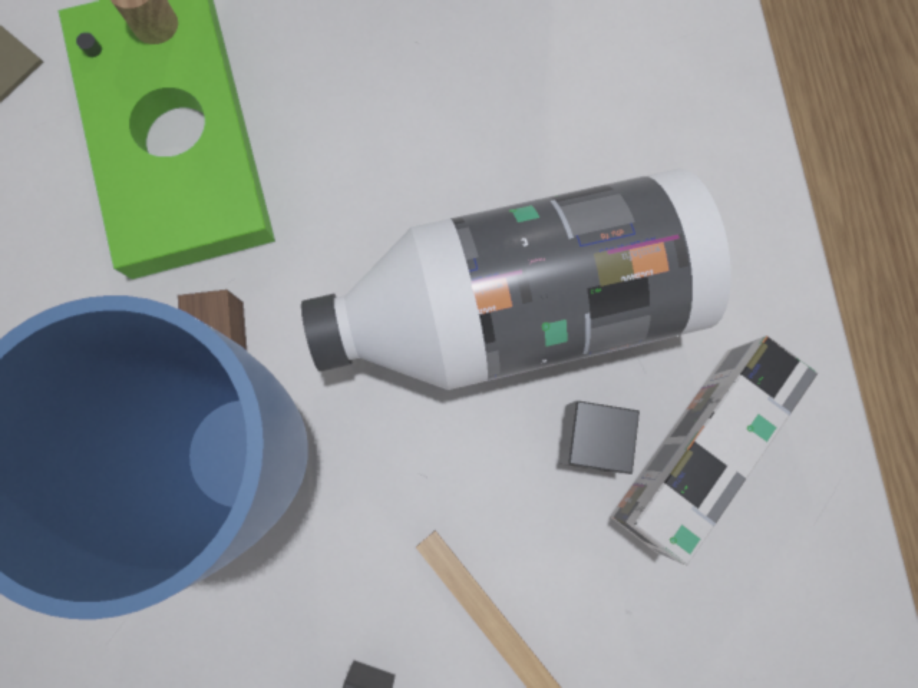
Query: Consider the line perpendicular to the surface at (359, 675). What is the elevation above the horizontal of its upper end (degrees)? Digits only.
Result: 0
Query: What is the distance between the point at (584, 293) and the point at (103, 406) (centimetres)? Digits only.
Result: 17
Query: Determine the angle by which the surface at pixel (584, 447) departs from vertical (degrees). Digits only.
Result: 90
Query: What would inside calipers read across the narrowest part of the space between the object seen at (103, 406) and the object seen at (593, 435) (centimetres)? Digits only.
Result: 10
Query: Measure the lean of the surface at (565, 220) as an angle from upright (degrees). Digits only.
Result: 63
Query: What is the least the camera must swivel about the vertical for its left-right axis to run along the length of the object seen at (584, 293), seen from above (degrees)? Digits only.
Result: 13
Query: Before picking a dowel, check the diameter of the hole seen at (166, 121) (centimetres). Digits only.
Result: 3
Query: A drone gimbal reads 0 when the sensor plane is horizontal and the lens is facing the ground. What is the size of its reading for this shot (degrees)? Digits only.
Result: 10
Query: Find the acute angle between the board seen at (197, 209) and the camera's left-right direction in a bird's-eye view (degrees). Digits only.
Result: 74
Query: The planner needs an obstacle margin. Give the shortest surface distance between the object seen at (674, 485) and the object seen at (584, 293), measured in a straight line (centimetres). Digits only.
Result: 2
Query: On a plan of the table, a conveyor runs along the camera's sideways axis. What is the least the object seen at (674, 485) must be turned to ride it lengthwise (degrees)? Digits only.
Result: 52
